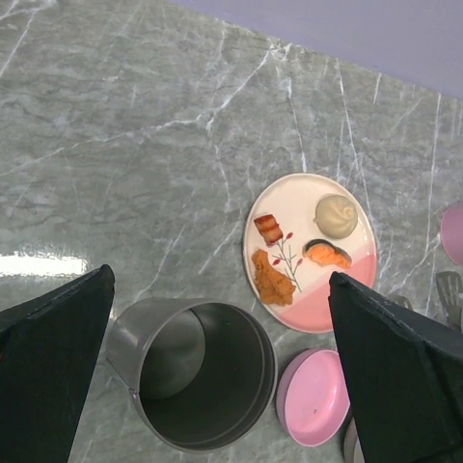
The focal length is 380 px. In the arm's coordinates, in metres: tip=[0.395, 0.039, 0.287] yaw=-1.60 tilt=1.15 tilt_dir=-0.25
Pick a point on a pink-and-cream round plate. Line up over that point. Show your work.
Pink-and-cream round plate: at (290, 200)
Going straight down, the gripper lands at: (115, 301)
Offset right in the image ≈ 0.211 m
Offset up in the image ≈ 0.137 m
Image right, in the arm's axes = (cos(yaw), sin(yaw)) = (cos(-1.60), sin(-1.60)) = (-0.029, -1.000)
Image up, in the arm's axes = (-sin(yaw), cos(yaw)) = (1.000, -0.029)
Move = offset right × image right + offset up × image up = 0.211 × (-0.029, -1.000) + 0.137 × (1.000, -0.029) = (0.131, -0.215) m
Target = tip + move = (0.395, 0.039) + (0.131, -0.215) = (0.526, -0.176) m
Length of the move = √(0.131² + (-0.215)²) = 0.252 m
Lined up to begin with (within 0.02 m)? 0.252 ≥ 0.02, so no
